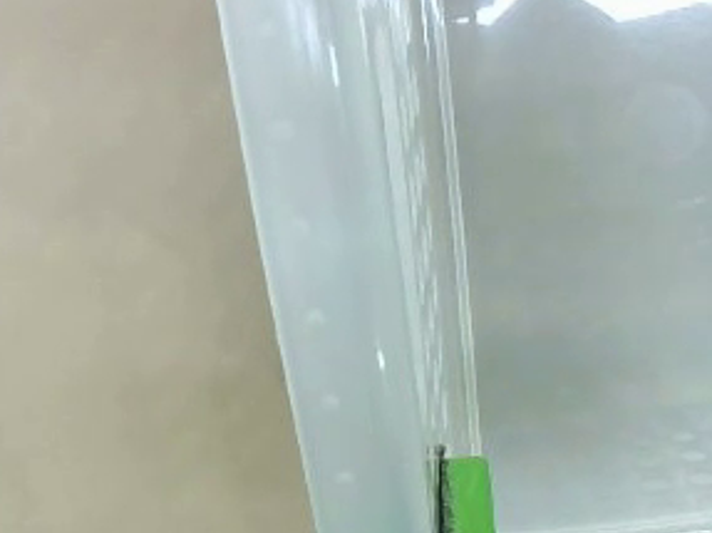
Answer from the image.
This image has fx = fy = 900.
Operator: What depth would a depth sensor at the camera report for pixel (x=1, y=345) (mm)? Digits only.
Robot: 187
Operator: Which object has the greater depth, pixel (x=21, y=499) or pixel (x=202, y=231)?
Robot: pixel (x=21, y=499)
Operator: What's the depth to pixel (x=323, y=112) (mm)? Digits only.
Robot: 81
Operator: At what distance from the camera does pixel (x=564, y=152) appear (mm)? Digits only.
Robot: 159
